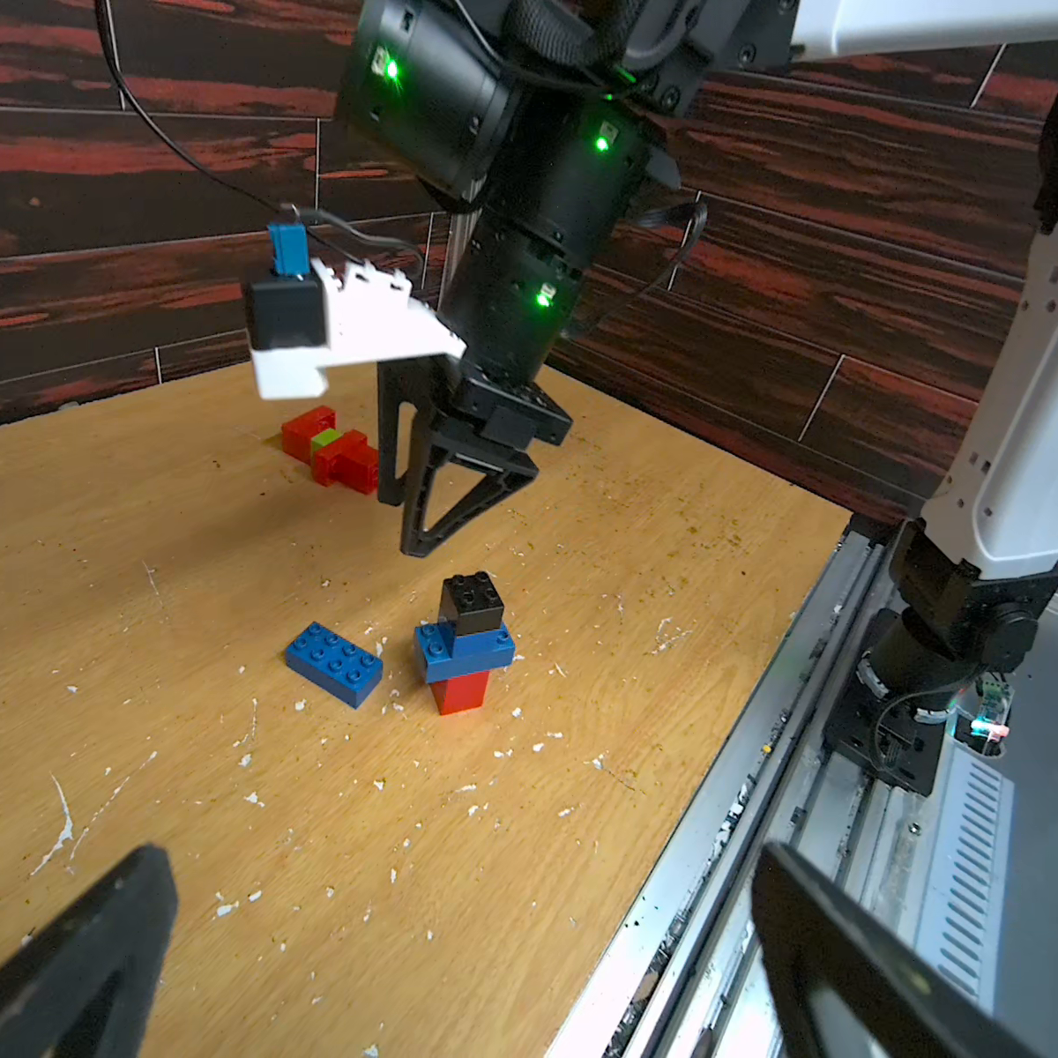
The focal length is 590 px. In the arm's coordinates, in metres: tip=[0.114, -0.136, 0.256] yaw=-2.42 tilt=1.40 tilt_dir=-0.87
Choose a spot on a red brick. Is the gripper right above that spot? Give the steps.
Red brick: pixel (460, 693)
Spot straight below the gripper: below the image
Offset right in the image ≈ 0.040 m
Offset up in the image ≈ 0.222 m
Image right, in the arm's axes = (cos(yaw), sin(yaw)) = (cos(-2.42), sin(-2.42)) = (-0.751, -0.661)
Image up, in the arm's axes = (-sin(yaw), cos(yaw)) = (0.661, -0.751)
Move = offset right × image right + offset up × image up = 0.040 × (-0.751, -0.661) + 0.222 × (0.661, -0.751) = (0.117, -0.193) m
Target = tip + move = (0.114, -0.136) + (0.117, -0.193) = (0.231, -0.329) m
Length of the move = √(0.117² + (-0.193)²) = 0.226 m
Lined up (within 0.02 m)? 0.226 ≥ 0.02, so no
